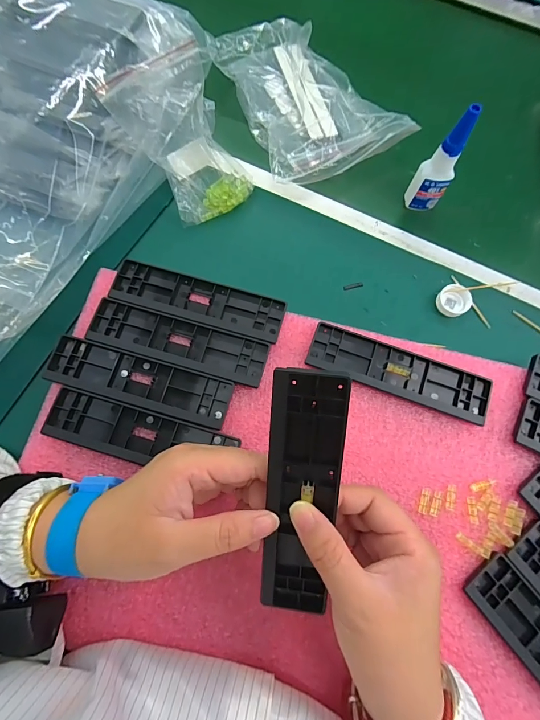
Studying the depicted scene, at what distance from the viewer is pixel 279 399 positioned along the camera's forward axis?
0.196 meters

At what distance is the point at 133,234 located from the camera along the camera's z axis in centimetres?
36.9

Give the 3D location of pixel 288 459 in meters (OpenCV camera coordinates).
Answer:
(0.011, 0.058, 0.206)

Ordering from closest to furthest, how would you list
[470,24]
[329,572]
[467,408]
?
[329,572], [467,408], [470,24]

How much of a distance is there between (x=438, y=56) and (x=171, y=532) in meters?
0.722

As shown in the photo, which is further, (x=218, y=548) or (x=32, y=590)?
(x=32, y=590)

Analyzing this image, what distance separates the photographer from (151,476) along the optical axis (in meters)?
0.210

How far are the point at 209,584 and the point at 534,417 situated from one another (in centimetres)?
30.5

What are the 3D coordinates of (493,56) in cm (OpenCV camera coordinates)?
(32.5, -44.3, 51.5)

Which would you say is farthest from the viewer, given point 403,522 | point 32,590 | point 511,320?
point 511,320

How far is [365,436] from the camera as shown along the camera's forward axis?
302 mm

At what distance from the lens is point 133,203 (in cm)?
37.2

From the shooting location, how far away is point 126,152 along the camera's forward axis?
366mm

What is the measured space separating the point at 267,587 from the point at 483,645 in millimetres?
179

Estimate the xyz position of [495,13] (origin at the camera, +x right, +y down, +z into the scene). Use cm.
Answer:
(32.5, -49.9, 50.9)

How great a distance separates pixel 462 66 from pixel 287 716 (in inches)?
30.48

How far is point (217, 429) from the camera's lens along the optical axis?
0.298 metres

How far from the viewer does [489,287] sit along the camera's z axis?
1.145ft

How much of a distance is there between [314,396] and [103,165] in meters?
0.339

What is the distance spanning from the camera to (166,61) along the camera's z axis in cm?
30.0

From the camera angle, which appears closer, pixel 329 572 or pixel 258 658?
pixel 329 572

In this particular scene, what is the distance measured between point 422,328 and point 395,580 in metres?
0.232

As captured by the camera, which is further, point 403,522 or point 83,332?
point 83,332
